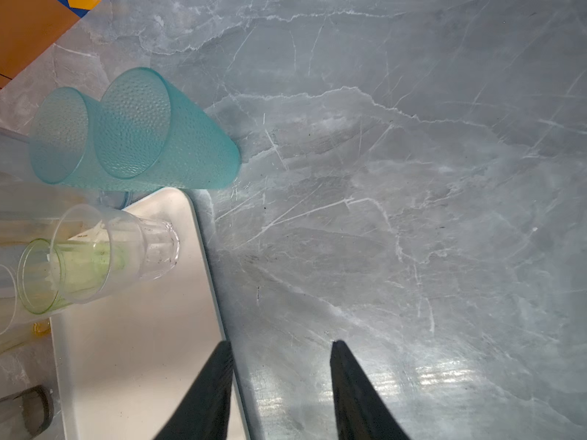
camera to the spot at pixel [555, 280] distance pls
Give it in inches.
Approximately 7.6 in.

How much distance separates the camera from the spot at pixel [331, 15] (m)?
Approximately 0.254 m.

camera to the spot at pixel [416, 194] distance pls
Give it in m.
Approximately 0.223 m.

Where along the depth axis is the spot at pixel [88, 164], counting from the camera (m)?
Approximately 0.195 m.

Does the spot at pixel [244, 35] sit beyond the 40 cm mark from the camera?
No.

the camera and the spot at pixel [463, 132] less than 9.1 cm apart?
No.

